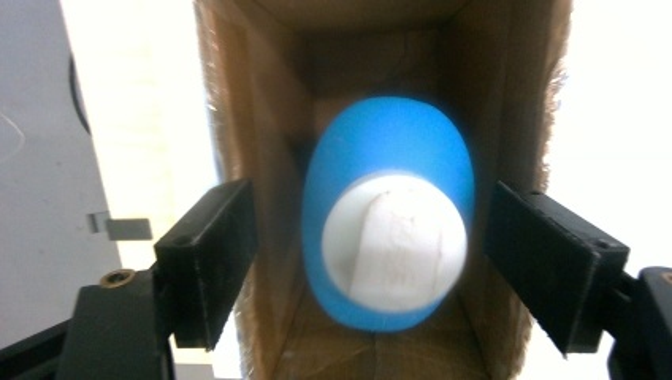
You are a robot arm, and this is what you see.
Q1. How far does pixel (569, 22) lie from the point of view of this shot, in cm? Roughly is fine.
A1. 9

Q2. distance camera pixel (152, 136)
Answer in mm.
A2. 300

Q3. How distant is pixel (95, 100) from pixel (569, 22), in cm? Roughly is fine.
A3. 35

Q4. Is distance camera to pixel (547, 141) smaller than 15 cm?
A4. Yes

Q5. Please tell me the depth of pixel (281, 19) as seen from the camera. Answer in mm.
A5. 161

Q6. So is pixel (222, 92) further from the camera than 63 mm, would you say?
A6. Yes

